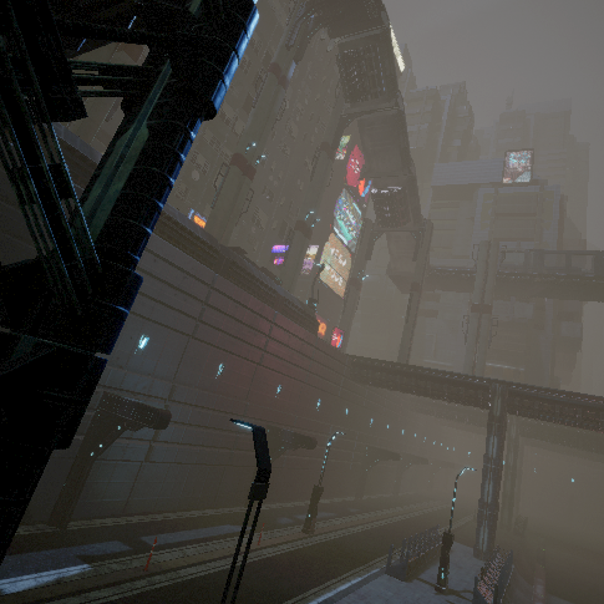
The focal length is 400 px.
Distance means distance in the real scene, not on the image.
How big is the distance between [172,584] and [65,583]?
3.14 m

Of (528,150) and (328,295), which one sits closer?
(328,295)

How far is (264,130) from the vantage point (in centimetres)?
3065

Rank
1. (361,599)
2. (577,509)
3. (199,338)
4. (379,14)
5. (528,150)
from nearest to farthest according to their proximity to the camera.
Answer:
1. (361,599)
2. (199,338)
3. (379,14)
4. (528,150)
5. (577,509)

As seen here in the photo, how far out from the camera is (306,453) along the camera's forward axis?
31.7 m

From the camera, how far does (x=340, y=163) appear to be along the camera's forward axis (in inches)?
2138

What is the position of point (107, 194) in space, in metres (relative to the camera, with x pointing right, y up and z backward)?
(-1.62, 0.92, -3.46)

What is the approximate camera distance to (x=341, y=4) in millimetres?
31669

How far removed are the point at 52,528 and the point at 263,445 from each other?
1361 centimetres

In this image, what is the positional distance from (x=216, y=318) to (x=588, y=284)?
40.0m

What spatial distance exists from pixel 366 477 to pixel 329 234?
28.7 m

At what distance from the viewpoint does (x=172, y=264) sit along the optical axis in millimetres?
19683

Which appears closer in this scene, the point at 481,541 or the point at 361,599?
the point at 361,599

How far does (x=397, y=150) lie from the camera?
39.8 m

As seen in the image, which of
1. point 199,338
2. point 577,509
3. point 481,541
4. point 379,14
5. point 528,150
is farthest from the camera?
point 577,509

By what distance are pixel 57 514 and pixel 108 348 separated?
17010 millimetres

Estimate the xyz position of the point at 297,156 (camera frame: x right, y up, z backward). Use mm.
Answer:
(-456, 16806, -44858)

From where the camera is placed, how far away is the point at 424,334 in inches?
2456

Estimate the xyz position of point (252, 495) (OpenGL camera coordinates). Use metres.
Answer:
(-0.75, -3.02, -6.60)

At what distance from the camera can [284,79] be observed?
105 ft

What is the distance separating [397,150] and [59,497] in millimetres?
38087

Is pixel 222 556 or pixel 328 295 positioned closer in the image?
pixel 222 556

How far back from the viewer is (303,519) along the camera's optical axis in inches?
1038
